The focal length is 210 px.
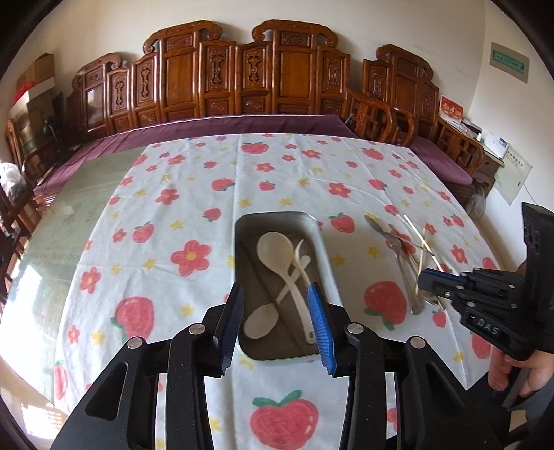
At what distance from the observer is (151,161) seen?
20.75 inches

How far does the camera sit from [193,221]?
37.8cm

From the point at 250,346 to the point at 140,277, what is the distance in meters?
0.209

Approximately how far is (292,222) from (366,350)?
0.281m

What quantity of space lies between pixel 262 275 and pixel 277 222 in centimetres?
8.5

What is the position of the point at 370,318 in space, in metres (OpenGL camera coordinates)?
(0.136, -0.121, -0.272)

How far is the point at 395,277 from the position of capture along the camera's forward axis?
1.047 ft

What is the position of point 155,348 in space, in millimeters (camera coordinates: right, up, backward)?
(-50, -46, -68)

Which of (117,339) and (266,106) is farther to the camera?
(266,106)

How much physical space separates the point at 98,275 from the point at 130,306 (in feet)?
0.353

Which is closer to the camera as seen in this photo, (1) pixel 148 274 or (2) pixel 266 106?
(1) pixel 148 274

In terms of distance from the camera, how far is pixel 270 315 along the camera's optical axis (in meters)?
0.259

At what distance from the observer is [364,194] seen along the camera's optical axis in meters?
0.462

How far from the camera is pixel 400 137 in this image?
0.866 meters

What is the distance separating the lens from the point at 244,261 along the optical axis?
32.5 centimetres

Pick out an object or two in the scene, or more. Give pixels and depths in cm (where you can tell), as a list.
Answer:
- small white spoon [260,322]: 24.9 cm
- carved wooden bench [242,76]: 99.0 cm
- large white spoon [275,249]: 31.8 cm
- glass-topped table [70,214]
- white fork [297,258]: 31.2 cm
- cloth [194,194]: 42.9 cm

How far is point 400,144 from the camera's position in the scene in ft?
2.708

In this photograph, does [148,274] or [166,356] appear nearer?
[166,356]
